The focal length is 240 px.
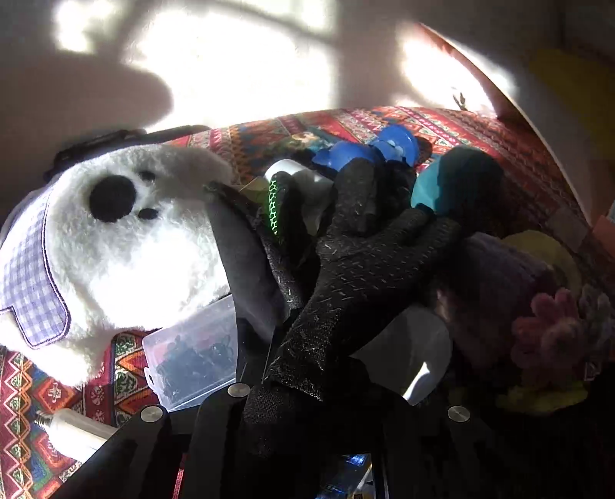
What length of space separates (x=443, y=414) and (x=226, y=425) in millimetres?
75

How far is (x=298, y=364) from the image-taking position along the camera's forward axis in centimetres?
8.1

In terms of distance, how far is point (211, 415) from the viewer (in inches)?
2.58

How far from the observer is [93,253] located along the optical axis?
3.19 inches

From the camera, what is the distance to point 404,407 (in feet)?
0.233

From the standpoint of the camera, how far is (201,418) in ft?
0.208

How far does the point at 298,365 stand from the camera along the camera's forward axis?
0.080 metres

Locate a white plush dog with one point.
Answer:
[127,238]

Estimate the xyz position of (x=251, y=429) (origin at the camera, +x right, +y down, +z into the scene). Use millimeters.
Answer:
(-17, 56, 63)

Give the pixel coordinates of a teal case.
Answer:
[457,184]

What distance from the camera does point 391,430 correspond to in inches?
2.40

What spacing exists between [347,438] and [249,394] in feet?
0.124

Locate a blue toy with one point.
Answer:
[384, 148]

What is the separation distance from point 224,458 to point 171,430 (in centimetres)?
2.7

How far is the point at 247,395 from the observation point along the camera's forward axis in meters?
0.079

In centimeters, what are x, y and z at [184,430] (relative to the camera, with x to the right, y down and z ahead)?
(-4.2, 6.0, 6.1)
